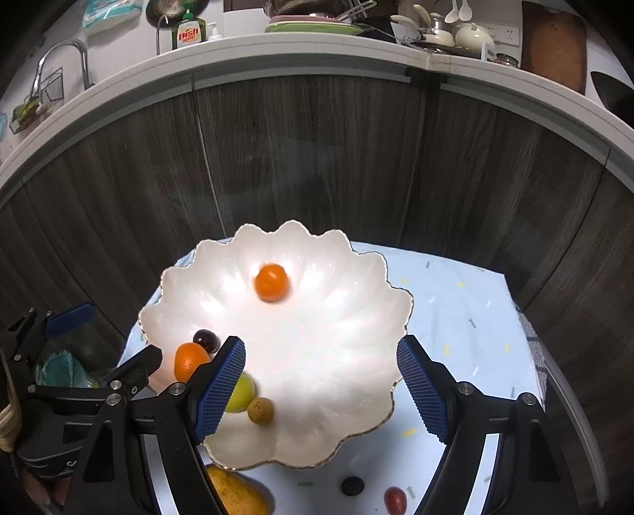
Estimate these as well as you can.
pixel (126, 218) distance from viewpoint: 33.1 centimetres
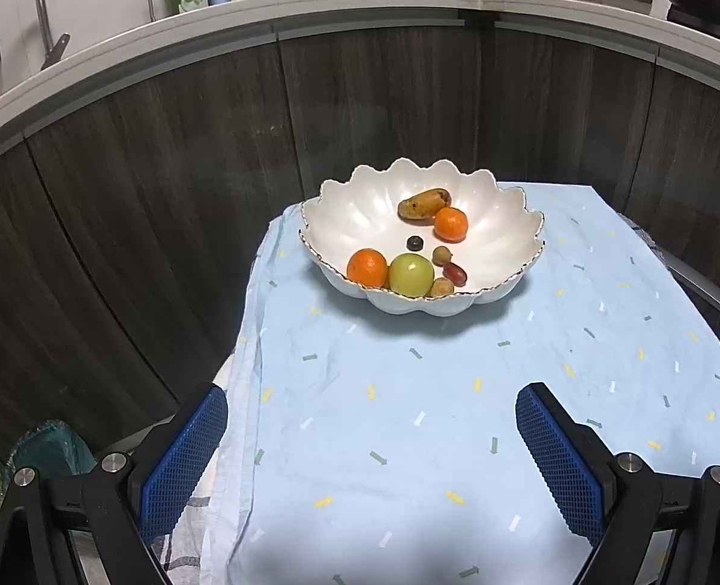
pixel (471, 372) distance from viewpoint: 32.6 centimetres
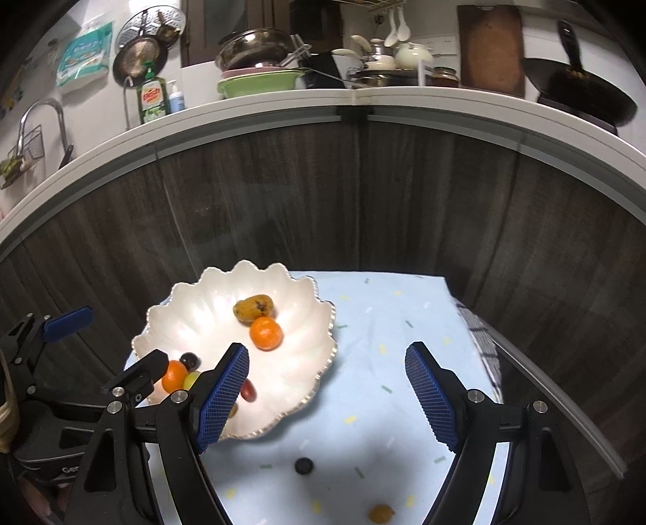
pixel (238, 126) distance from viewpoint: 38.8 centimetres
